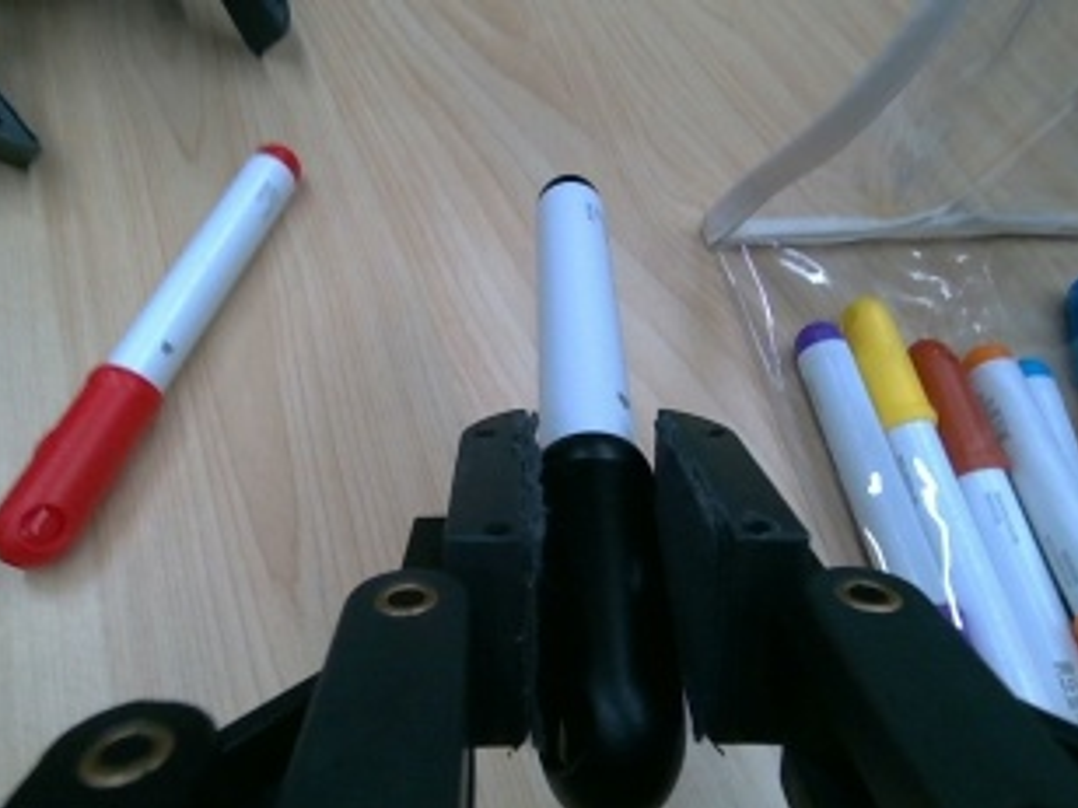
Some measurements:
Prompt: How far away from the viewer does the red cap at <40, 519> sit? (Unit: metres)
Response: Depth: 0.159 m.

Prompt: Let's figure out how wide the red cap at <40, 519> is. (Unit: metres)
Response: It measures about 0.017 m.

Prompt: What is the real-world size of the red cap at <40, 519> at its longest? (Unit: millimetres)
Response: It measures roughly 47 mm.

